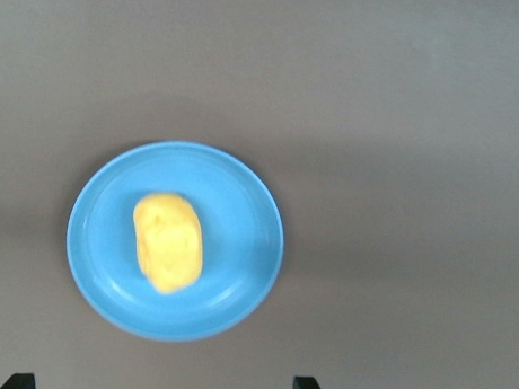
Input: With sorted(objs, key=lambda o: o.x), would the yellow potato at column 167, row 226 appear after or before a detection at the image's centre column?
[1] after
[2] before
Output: [2] before
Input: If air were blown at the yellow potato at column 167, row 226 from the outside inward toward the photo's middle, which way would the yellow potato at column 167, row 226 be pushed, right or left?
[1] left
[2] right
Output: [2] right
